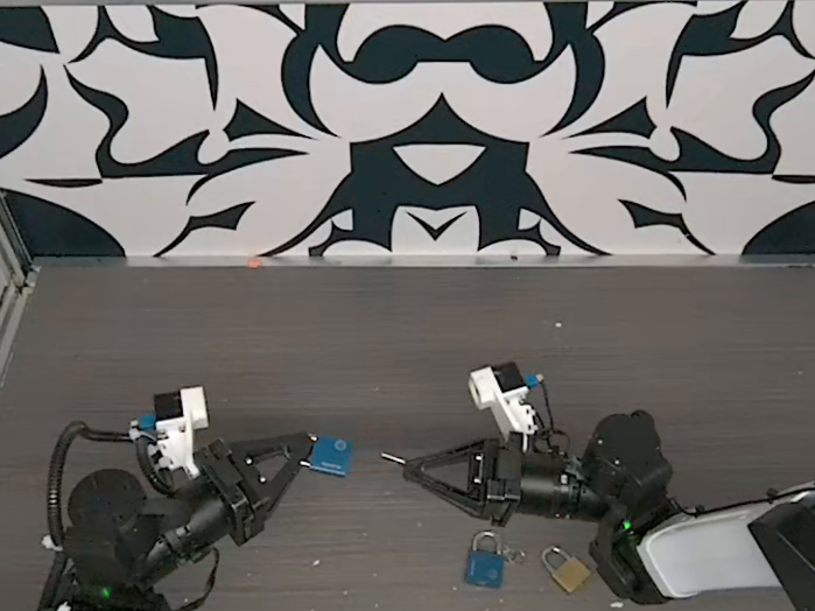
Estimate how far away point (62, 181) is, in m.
1.180
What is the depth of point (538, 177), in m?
1.178
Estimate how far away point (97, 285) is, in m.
1.243
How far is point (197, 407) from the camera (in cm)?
80.2
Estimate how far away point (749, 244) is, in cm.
127.5
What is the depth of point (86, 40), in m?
1.024
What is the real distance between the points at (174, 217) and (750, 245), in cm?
82.2
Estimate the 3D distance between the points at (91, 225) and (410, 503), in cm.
68.5
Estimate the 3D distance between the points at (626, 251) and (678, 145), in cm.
18.3
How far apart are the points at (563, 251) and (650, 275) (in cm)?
12.7
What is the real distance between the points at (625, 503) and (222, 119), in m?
0.695
